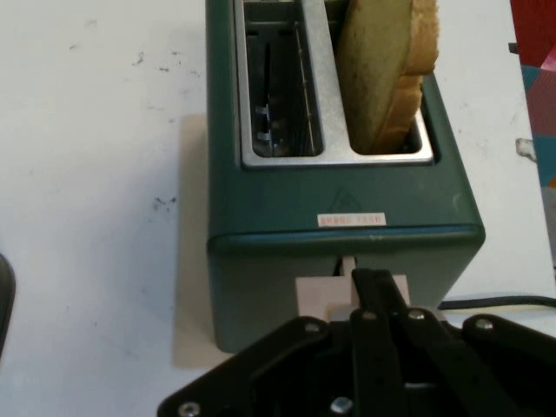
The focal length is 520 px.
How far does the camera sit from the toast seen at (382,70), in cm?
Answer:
27.1 cm
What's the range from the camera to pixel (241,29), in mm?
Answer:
303 mm
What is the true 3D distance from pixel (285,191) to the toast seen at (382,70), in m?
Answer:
0.085 m
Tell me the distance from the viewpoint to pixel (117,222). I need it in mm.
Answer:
410 mm
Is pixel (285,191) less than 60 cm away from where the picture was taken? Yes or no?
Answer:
yes
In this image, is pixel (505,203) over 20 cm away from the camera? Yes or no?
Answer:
yes
